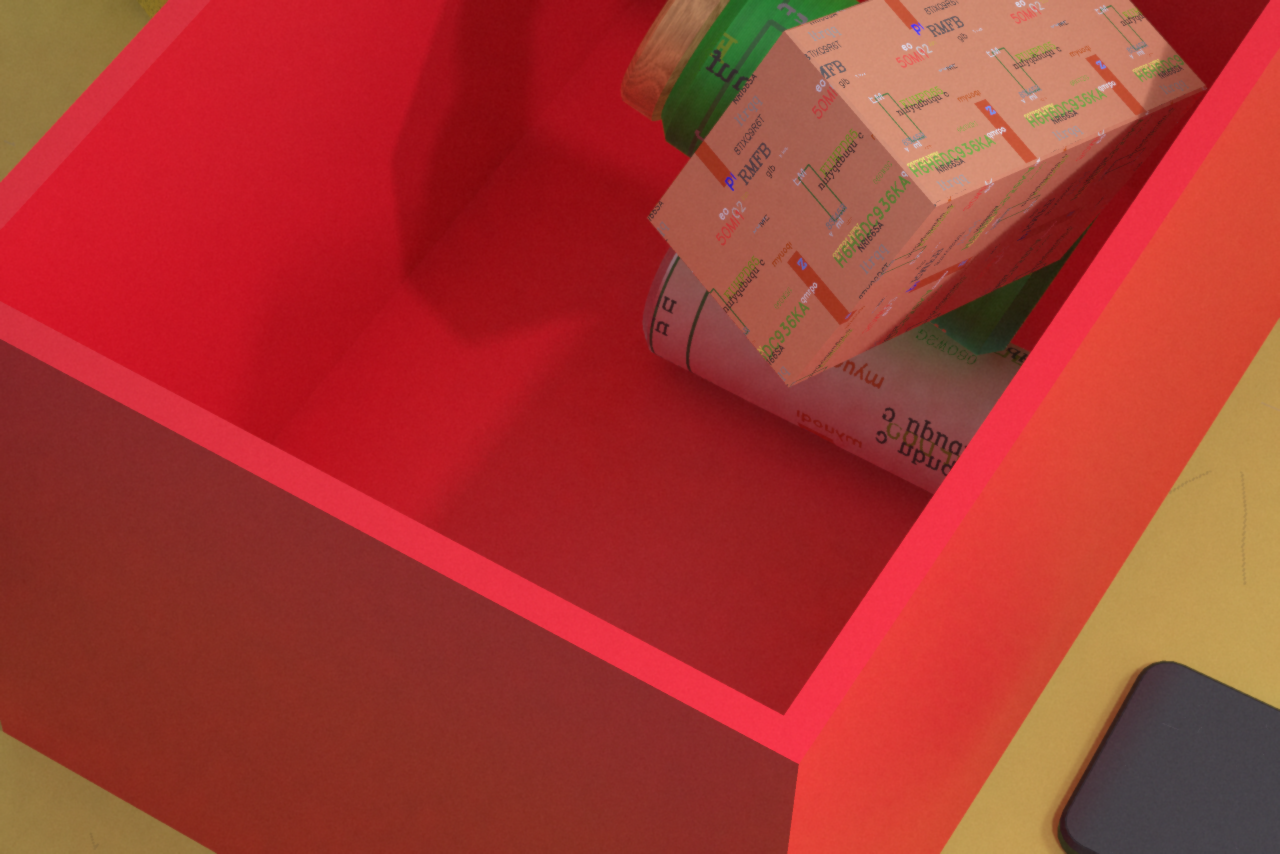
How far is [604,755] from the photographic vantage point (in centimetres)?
89.2

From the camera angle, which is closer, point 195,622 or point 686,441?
point 195,622

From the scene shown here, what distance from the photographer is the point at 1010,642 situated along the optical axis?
1022mm

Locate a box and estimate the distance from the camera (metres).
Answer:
(915, 164), 0.925 metres

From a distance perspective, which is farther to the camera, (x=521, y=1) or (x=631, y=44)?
(x=631, y=44)

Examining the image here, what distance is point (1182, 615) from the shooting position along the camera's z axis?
1131 mm

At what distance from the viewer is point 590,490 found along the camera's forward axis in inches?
45.18

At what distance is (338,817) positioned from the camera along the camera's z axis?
3.300 feet

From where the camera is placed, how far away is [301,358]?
1145 mm

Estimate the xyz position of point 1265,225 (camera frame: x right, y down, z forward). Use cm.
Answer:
(18.7, -6.0, 108.8)

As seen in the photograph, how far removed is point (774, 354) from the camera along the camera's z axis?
0.971 meters

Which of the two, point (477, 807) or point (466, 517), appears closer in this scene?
point (477, 807)

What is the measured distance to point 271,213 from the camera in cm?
107.3

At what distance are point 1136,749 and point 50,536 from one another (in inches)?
13.24

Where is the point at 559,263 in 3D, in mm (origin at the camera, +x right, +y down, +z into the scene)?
(-27, -54, 1200)

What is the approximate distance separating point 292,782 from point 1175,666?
28.1cm

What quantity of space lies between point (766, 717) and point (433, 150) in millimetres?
364

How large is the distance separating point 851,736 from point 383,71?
0.312 metres
